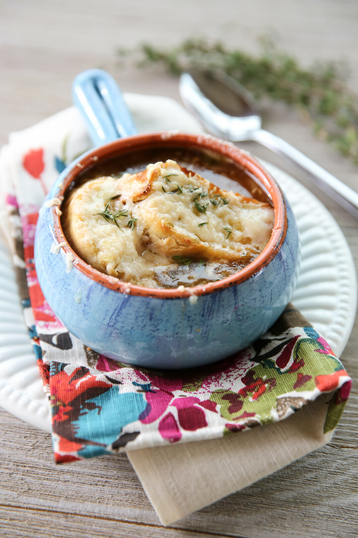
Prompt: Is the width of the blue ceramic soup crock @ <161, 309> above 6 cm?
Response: Yes

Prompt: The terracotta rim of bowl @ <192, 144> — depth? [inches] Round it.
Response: About 15 in from the camera.

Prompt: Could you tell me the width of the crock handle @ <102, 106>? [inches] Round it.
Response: About 1 in.

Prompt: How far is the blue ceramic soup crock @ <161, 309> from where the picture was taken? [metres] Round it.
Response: The blue ceramic soup crock @ <161, 309> sits about 0.30 m away.

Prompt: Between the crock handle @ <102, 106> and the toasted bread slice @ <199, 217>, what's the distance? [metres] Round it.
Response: Around 0.13 m.

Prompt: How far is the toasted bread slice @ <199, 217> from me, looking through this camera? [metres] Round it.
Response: 0.33 m from the camera.

